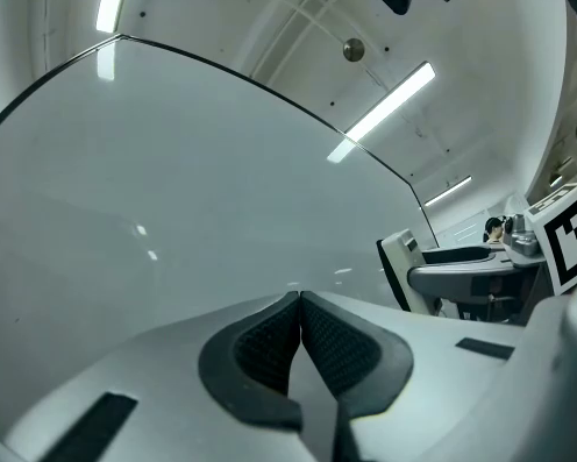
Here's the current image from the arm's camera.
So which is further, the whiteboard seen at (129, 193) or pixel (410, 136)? Pixel (410, 136).
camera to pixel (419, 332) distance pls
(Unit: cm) 5.7 cm.
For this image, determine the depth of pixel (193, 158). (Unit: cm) 18.2 cm.
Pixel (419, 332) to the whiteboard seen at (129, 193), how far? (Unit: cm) 22.7 cm.
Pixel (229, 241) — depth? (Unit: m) 0.177 m.
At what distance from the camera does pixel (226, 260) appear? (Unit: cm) 16.9 cm.
